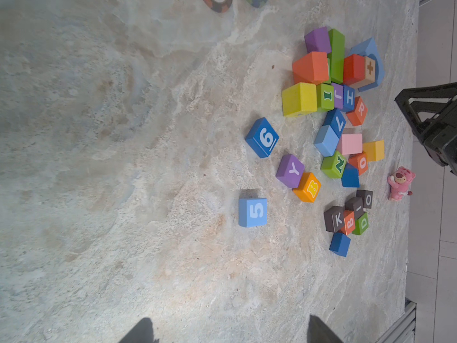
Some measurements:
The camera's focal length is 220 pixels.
Of the two, the plain pink block at (x=351, y=141) and the cube at (x=291, y=168), which one is farther back?
=> the plain pink block
Before I do anything, I need to know how wide the cube at (x=291, y=168) is.
=> ~0.032 m
Could you tell me how far apart the plain pink block at (x=351, y=141) and the cube at (x=291, y=168) really are?
=> ~0.141 m
